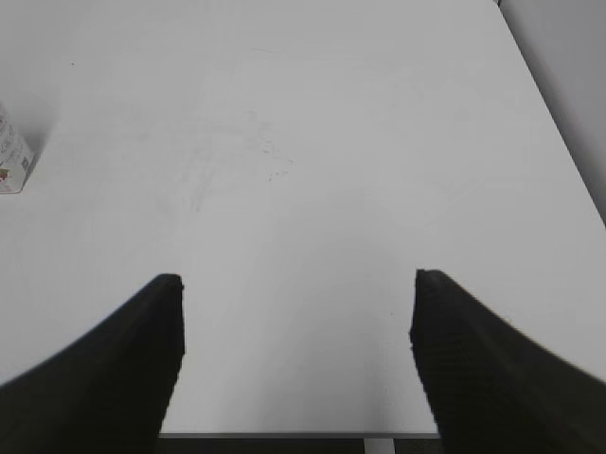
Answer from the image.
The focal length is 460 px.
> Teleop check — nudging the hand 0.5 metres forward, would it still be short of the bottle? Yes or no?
no
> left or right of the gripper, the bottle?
The bottle? left.
